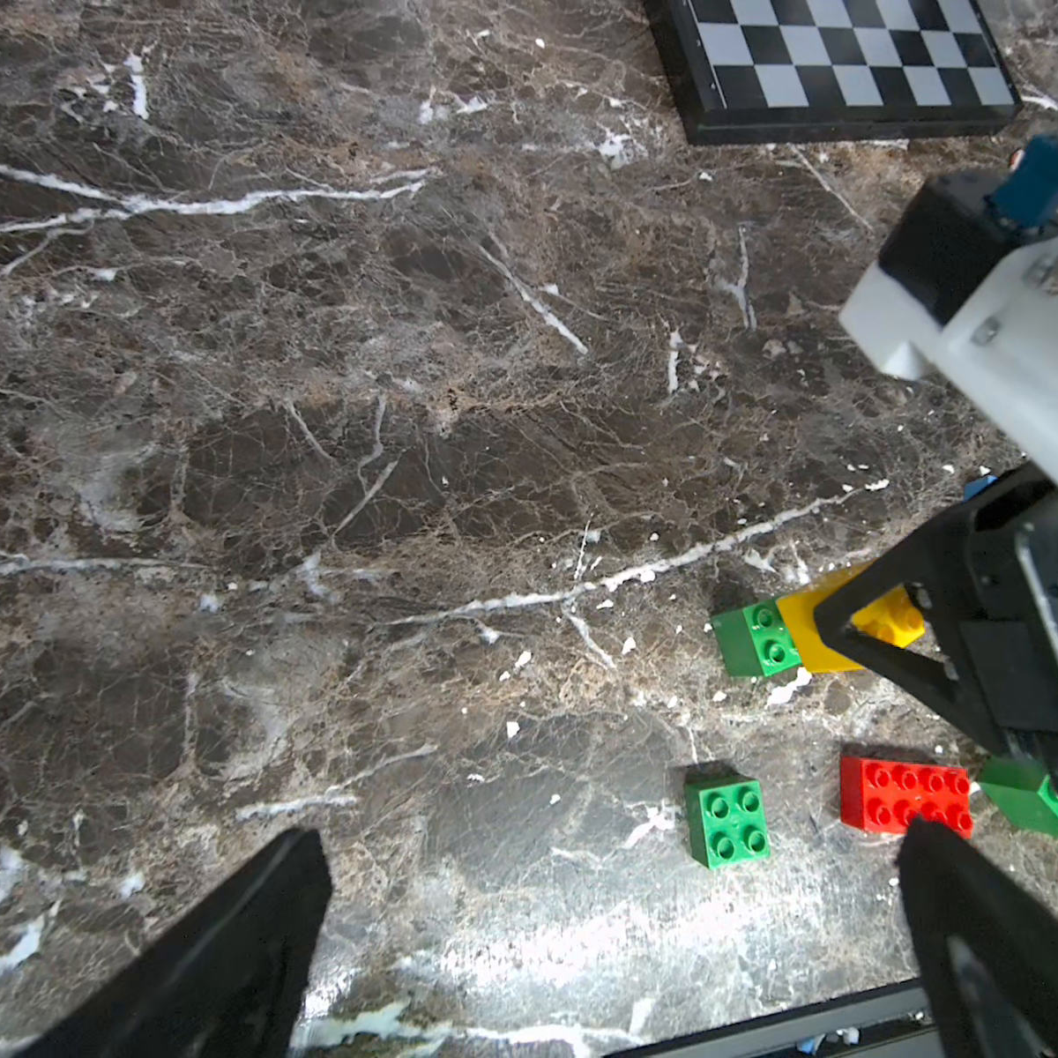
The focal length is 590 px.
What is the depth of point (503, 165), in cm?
35.9
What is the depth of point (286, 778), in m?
0.255
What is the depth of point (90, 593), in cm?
25.4
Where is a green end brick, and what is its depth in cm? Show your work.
Position in the image: (721, 802)
Opposite edges: (688, 828), (763, 815)
Apparent span = √((763 − 688)² + (828 − 815)²) = 76 px
Physical span ≈ 3.6 cm
Depth = focal length × physical span ÷ apparent span = 590 × 3.6 ÷ 76 = 27.9 cm
